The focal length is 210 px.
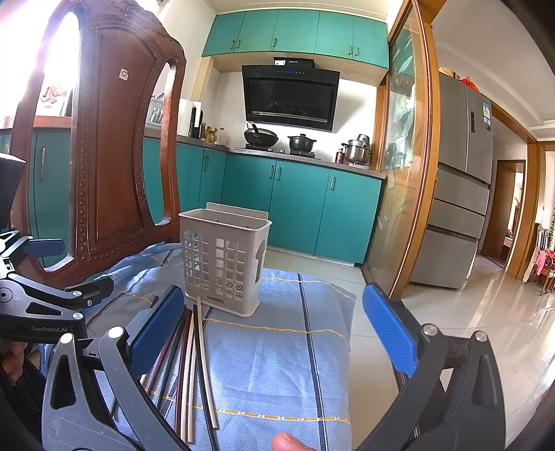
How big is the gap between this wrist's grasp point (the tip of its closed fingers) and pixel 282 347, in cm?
19.9

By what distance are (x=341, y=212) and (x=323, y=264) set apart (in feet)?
1.43

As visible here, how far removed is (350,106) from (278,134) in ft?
2.69

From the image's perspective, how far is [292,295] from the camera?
1.341 feet

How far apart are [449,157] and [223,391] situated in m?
1.84

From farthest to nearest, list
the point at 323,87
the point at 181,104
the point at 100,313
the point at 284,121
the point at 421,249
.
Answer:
the point at 284,121, the point at 323,87, the point at 421,249, the point at 181,104, the point at 100,313

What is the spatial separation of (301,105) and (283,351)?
202.0cm

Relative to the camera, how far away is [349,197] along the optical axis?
1559mm

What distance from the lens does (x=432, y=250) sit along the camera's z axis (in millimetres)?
1332

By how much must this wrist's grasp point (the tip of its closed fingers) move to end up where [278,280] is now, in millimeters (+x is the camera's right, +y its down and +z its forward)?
(8, 82, 328)

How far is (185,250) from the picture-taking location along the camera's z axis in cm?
33.5

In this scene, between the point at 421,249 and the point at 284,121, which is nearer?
the point at 421,249

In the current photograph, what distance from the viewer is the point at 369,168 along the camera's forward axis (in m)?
1.89

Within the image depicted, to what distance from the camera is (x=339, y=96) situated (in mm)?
1844

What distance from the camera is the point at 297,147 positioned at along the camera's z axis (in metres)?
1.77

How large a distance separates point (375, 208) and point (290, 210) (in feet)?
2.22

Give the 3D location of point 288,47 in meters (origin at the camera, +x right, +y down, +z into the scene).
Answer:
(0.130, -1.617, 1.429)

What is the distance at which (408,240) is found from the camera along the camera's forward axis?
3.065 feet

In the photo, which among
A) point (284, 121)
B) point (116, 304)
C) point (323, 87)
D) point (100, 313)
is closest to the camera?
point (100, 313)

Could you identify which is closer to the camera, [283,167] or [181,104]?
[181,104]

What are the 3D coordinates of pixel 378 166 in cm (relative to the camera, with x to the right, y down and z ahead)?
(97.0, -55.9, 176.8)

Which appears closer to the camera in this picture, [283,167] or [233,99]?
[283,167]

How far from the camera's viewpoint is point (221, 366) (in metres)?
0.22

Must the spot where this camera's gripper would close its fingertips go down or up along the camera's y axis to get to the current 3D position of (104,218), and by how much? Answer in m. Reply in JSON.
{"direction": "up", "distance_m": 0.049}

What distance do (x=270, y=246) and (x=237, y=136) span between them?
121.2cm

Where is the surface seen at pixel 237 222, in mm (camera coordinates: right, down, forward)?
(-64, -5, 369)

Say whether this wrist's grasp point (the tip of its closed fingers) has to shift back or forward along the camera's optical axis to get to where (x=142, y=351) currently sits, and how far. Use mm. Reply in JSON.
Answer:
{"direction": "back", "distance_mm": 67}
